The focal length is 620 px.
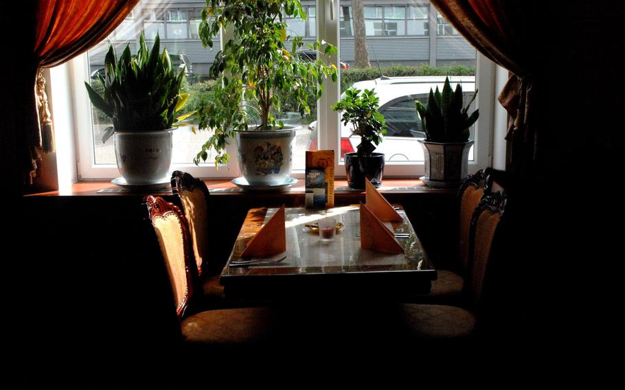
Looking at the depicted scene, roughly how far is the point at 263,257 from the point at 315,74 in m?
1.15

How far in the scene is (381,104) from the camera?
307 centimetres

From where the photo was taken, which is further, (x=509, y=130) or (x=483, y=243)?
(x=509, y=130)

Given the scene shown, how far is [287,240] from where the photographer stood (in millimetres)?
2059

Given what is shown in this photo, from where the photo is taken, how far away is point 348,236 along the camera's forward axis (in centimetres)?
210

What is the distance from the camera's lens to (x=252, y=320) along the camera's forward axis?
6.73ft

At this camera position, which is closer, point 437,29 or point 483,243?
point 483,243

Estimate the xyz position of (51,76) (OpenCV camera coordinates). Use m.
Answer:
(-1.19, -0.54, 2.81)

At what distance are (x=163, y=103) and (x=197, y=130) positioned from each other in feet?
1.06

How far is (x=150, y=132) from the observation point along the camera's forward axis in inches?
109

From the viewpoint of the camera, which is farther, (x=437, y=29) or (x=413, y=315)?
(x=437, y=29)

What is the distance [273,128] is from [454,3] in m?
0.97

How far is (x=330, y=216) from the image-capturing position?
242 cm

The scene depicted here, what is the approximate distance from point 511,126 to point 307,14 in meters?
1.10

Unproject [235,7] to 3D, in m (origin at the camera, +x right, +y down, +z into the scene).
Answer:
(-0.33, -0.80, 2.63)

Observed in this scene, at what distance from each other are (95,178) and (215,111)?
0.80 metres

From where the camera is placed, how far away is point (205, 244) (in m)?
2.55

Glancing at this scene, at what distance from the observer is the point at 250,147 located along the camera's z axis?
2791 mm

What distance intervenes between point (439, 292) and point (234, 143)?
1.27 metres

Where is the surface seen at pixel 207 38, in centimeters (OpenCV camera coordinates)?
(-46, -69, 269)

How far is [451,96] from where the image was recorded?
2.76 m
